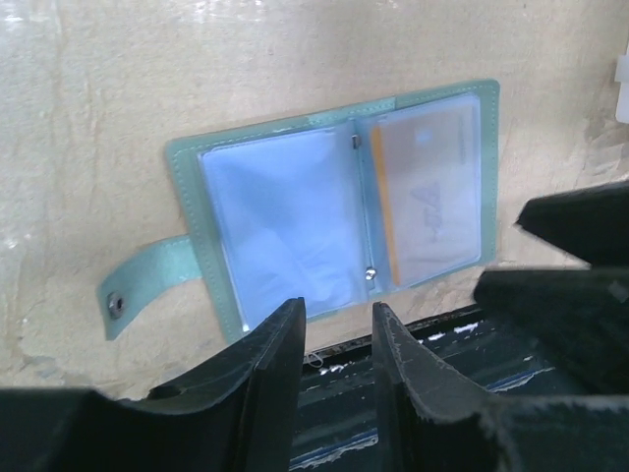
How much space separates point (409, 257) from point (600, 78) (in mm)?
153

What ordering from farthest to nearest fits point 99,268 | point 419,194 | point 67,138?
point 419,194 > point 99,268 > point 67,138

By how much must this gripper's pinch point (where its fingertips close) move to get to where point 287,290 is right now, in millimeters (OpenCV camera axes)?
(-21, 1, 60)

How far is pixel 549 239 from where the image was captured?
148mm

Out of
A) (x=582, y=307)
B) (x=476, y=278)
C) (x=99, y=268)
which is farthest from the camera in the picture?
(x=476, y=278)

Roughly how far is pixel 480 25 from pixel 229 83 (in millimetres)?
120

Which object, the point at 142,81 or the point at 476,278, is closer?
the point at 142,81

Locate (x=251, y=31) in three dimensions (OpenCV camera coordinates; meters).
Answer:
(-0.024, -0.078, 0.166)

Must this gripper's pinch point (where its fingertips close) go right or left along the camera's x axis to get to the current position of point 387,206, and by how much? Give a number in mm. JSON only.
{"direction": "right", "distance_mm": 29}

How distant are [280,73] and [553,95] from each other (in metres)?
0.15

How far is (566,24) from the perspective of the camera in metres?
0.21

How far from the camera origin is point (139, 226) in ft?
0.59

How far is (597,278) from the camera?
0.320 feet

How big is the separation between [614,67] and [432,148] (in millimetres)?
128

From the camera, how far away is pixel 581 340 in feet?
0.35

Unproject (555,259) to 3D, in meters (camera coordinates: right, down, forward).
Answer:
(0.166, 0.016, 0.273)

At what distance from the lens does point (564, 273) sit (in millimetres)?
105

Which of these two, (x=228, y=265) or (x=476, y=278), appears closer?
(x=228, y=265)

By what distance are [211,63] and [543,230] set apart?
0.14 metres

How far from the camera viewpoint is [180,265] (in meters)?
0.19

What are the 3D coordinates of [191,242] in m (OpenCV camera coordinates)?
(-0.052, 0.003, 0.188)

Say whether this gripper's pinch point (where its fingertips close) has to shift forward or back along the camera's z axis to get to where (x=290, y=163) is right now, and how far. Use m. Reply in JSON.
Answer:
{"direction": "forward", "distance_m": 0.035}

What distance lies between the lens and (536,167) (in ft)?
0.78

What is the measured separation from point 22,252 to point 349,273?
0.452 ft

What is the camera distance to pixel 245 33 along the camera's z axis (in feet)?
0.54

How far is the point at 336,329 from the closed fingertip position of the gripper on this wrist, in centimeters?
9.2
